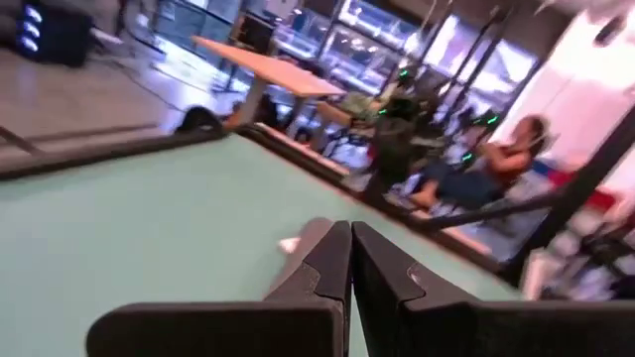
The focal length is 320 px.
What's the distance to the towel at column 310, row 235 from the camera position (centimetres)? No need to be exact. 43 cm.
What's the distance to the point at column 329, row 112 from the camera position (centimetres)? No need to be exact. 208 cm.
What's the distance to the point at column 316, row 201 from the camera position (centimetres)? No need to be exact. 64 cm.
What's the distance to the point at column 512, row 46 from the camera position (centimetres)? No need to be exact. 315 cm.
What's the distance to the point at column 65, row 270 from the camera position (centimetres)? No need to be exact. 28 cm.
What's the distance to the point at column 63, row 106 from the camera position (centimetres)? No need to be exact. 225 cm.
